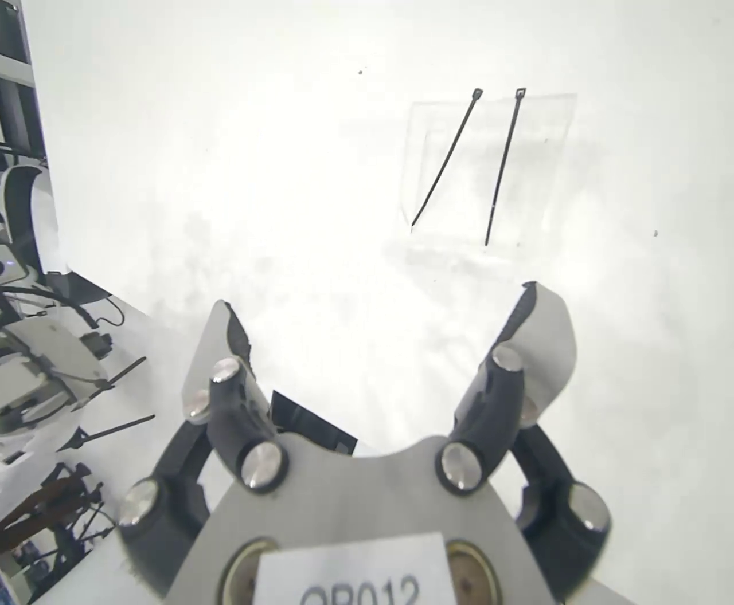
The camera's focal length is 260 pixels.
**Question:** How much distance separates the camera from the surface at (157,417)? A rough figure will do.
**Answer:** 177 centimeters

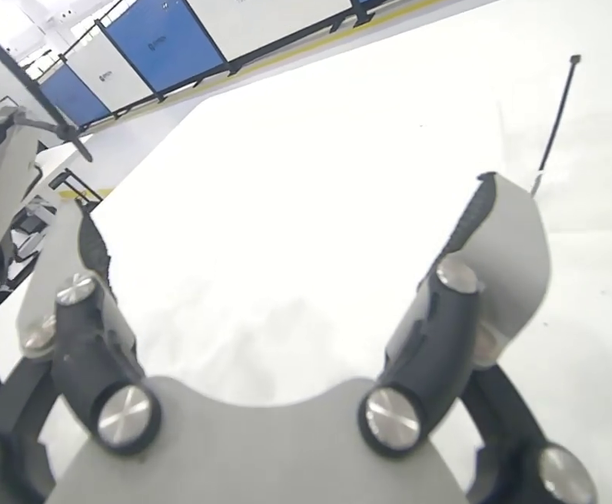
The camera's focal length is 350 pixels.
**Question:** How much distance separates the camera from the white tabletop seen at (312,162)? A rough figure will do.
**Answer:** 35 centimeters

